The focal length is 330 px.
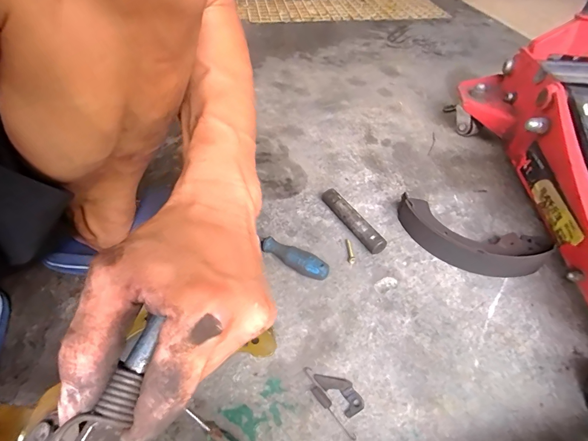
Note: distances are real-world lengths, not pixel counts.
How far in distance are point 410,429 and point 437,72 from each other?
2.879ft

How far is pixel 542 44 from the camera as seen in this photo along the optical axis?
589 mm

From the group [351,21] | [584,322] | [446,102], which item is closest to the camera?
[584,322]

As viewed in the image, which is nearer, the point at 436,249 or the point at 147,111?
the point at 147,111

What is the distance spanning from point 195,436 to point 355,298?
225 mm

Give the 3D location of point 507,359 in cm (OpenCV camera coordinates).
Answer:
(23.4, 15.2, 35.9)

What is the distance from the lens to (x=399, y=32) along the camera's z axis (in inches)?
42.68

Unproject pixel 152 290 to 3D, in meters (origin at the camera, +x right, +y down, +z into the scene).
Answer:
(-0.064, 0.032, 0.149)

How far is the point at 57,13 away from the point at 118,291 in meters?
0.117

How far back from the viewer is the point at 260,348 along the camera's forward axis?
34.1 cm

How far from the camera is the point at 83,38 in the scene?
145 mm

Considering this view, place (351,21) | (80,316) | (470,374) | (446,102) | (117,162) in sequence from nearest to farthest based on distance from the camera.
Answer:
(80,316) < (117,162) < (470,374) < (446,102) < (351,21)

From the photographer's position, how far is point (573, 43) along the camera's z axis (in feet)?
1.927

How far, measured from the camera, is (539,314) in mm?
396

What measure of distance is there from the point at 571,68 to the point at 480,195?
0.266m

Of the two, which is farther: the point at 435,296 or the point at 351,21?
the point at 351,21

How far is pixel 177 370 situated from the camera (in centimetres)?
13.9

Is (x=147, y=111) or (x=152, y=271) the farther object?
(x=147, y=111)

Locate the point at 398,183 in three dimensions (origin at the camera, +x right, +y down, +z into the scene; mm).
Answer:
(179, -63, 562)

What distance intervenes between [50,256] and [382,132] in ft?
1.945

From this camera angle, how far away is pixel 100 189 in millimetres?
303

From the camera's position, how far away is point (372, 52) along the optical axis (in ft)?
3.208

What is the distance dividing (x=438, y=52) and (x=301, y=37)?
0.422 metres
